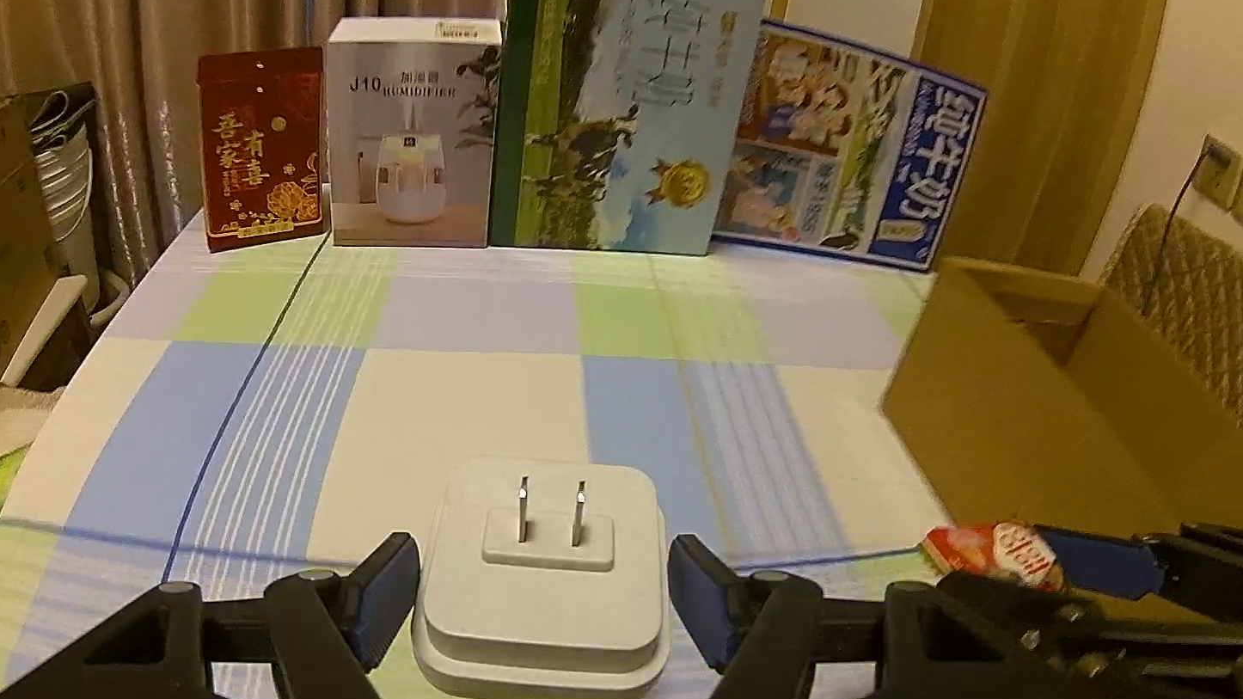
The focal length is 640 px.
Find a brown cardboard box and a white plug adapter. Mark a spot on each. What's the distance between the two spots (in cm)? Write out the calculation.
Brown cardboard box: pixel (1032, 398), depth ≈ 27.1 cm
White plug adapter: pixel (554, 611), depth ≈ 13.1 cm
Offset across the image ≈ 26.2 cm
Depth offset = 27.1 - 13.1 = 14.0 cm
Distance = √(offset across the image² + depth offset²) = √(26.2² + 14.0²) = 29.7 cm
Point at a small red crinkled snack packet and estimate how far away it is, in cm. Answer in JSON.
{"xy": [1003, 549], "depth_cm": 15.6}
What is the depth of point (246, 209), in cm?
47.9
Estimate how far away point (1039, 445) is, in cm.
26.5
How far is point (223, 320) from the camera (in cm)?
42.2
